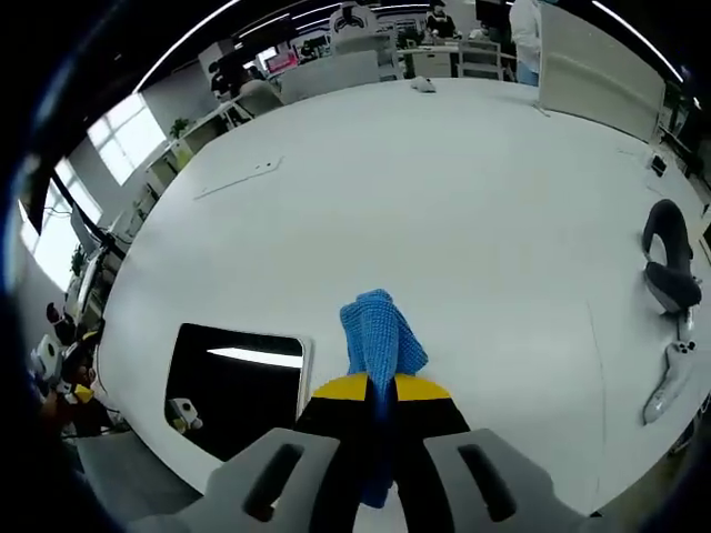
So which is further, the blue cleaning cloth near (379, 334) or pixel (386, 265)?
Pixel (386, 265)
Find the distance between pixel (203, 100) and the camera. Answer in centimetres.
301.6 cm
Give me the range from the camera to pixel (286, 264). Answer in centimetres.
27.3 cm
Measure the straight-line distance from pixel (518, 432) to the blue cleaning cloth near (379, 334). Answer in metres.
0.157 m
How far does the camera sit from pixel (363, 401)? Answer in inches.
3.1 in
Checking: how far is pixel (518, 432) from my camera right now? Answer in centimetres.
12.4 cm
